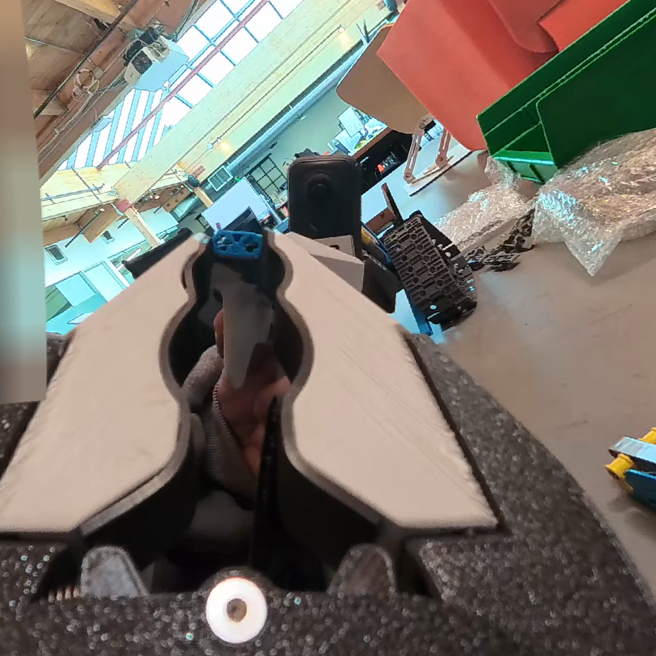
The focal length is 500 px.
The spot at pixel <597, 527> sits 7 cm from the camera.
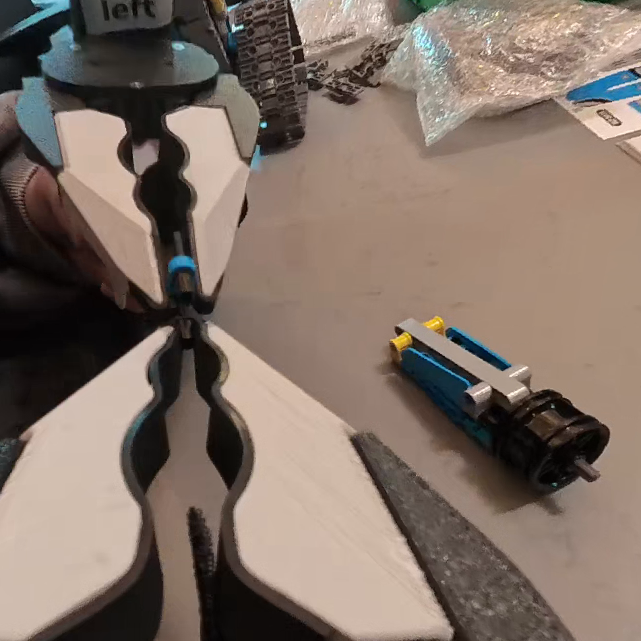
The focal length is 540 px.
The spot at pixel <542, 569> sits 19 cm from the camera.
